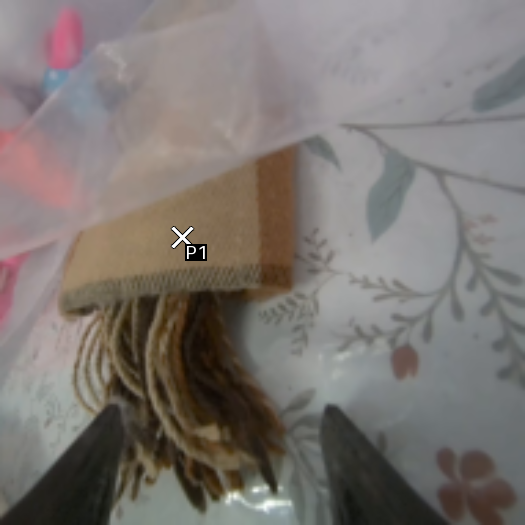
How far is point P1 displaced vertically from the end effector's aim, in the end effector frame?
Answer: Around 3.8 cm up, I think.
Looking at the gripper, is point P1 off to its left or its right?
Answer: That's left.
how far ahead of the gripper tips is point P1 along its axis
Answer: That'd be 5.6 cm.
